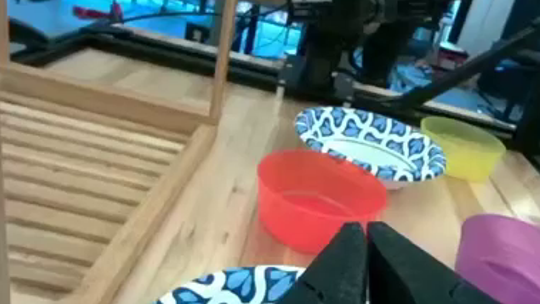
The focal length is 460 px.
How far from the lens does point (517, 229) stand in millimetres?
406

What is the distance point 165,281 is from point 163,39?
61.1 cm

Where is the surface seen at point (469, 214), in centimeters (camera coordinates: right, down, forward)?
(23.3, 7.3, 51.5)

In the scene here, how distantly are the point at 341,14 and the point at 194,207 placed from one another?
30.1 cm

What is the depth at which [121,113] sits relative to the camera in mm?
569

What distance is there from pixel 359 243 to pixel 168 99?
1.937 ft

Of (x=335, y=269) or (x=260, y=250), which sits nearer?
(x=335, y=269)

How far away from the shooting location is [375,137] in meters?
0.572

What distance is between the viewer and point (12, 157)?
436 mm

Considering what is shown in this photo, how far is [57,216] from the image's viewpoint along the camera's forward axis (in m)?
0.374

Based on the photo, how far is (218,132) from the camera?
0.587 meters

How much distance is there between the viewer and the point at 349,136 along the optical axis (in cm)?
57.5

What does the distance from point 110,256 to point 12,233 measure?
76 mm

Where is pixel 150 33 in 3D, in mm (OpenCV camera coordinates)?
(-212, -212, 864)

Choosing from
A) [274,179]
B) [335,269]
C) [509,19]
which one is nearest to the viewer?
[335,269]

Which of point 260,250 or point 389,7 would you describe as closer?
point 260,250

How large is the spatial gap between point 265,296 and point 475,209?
0.355 m

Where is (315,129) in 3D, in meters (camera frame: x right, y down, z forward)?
(0.057, -0.028, 0.565)

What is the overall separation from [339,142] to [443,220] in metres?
0.157

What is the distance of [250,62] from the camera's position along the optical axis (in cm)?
84.7

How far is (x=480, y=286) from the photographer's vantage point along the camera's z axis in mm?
355

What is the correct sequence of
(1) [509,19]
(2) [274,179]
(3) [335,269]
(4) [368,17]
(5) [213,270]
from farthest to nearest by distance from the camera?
(1) [509,19] > (4) [368,17] > (2) [274,179] > (5) [213,270] > (3) [335,269]
